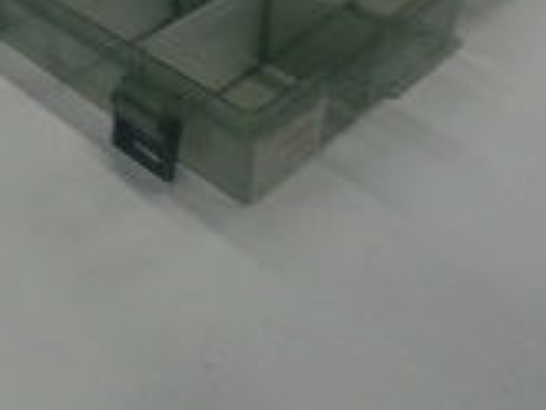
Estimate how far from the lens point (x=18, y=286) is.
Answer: 0.206 metres.
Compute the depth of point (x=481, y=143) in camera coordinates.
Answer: 0.265 metres.
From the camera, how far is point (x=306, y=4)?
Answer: 0.251 metres.
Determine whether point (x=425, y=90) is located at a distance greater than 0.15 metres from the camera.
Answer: Yes.
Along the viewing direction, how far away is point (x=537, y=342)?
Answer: 0.212 metres.
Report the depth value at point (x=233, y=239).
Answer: 0.226 metres.
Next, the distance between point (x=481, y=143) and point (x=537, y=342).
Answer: 0.079 metres.
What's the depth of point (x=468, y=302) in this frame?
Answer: 0.219 metres.
